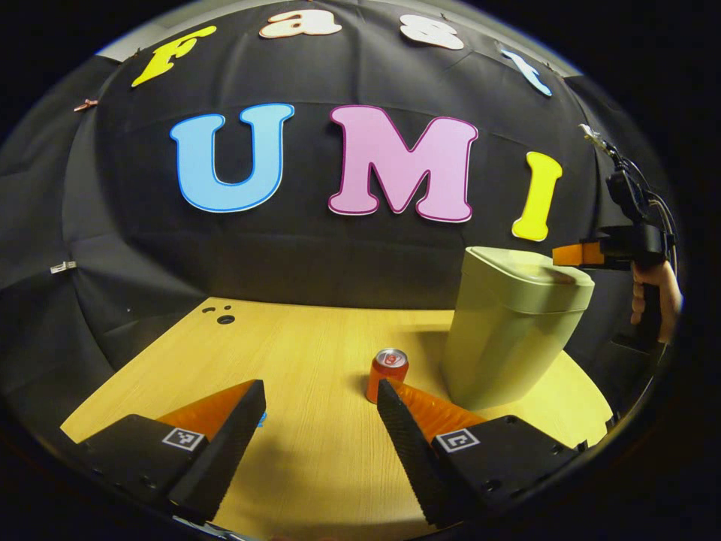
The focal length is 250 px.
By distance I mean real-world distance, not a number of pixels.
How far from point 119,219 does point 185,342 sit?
517mm

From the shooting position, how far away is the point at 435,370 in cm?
47.1

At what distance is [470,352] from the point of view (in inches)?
13.76

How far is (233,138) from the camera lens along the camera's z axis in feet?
1.47

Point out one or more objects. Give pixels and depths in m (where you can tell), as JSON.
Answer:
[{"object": "tabletop", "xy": [289, 352], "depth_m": 0.489}, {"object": "can", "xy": [388, 370], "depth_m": 0.336}, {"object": "bin", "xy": [510, 330], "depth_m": 0.261}, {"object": "paper", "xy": [262, 417]}]

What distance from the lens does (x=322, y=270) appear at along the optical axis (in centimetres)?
63.4

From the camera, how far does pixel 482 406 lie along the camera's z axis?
13.10 inches

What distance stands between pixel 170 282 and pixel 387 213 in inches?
27.54

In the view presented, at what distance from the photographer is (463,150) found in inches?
19.50

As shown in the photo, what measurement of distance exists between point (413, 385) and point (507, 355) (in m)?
0.22

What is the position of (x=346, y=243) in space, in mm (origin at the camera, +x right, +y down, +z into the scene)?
(-34, -76, 601)

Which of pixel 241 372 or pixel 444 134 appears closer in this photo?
pixel 241 372

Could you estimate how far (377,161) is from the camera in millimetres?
512

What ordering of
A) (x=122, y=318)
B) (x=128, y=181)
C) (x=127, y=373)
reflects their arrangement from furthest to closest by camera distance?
1. (x=122, y=318)
2. (x=128, y=181)
3. (x=127, y=373)

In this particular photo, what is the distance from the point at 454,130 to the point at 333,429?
756 mm

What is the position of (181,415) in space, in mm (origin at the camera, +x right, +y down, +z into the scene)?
(-85, 83, 73)

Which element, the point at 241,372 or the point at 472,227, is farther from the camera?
the point at 472,227

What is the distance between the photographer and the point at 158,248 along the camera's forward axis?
0.54 meters
